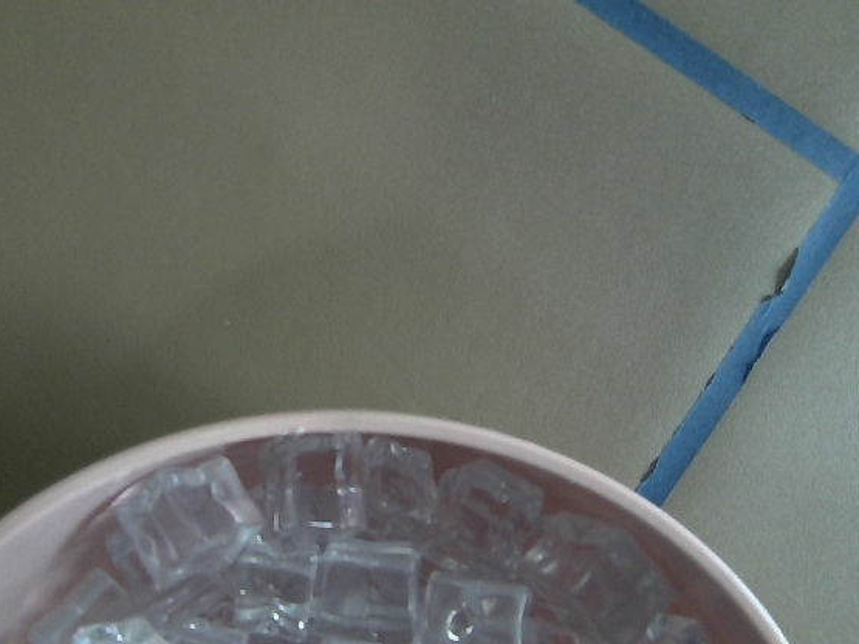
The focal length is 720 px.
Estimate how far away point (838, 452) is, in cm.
22.9
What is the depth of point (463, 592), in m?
0.171
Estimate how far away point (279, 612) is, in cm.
17.3
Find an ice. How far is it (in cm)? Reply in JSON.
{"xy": [189, 519], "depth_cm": 16.7}
